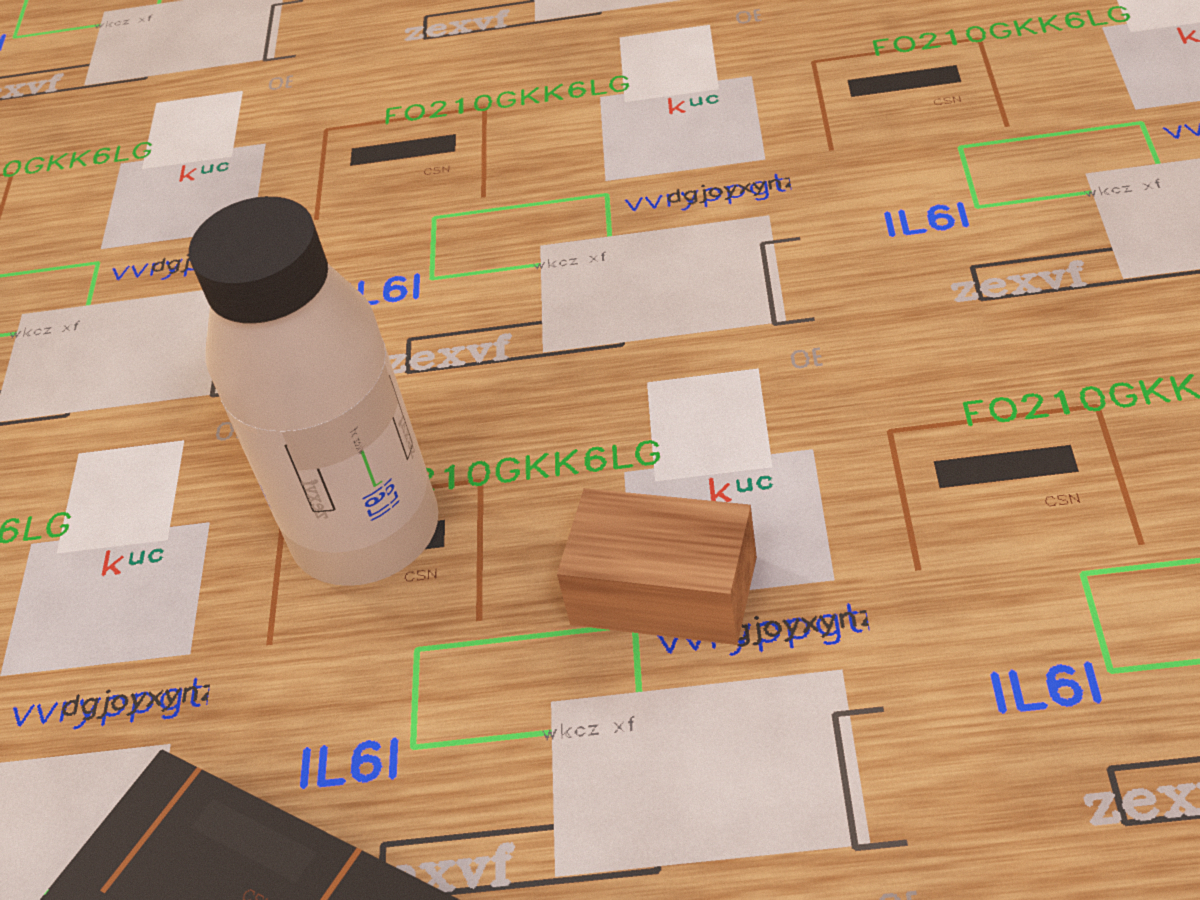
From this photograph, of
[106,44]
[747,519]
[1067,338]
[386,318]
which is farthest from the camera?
[106,44]

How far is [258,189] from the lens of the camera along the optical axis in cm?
57.9

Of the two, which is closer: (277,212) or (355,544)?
(277,212)

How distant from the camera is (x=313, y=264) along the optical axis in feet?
1.287

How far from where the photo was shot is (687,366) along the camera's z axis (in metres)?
0.495

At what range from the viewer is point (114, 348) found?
0.536m

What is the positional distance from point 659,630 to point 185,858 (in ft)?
0.422

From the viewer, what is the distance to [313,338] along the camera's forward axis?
0.399 meters

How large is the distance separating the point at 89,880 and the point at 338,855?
0.058 meters

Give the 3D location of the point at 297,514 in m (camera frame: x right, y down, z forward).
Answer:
(-0.079, 0.017, 0.438)

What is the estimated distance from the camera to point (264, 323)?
0.394 meters

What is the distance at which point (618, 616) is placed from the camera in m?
0.431

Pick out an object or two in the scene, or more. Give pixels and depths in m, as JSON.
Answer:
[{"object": "block", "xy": [659, 565], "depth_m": 0.421}]

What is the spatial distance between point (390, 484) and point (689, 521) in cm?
7.9

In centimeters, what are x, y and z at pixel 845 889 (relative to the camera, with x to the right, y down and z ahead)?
(5.6, 10.0, 38.1)

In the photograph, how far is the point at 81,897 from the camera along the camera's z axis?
38.3 cm

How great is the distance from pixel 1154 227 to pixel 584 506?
0.662 ft

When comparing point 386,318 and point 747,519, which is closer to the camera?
point 747,519
